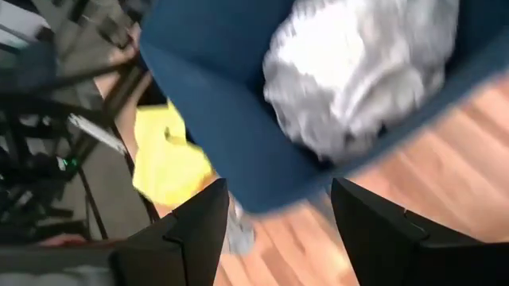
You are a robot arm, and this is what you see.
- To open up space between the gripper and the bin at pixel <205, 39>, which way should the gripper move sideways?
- right
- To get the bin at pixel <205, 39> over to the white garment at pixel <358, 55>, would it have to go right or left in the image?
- right
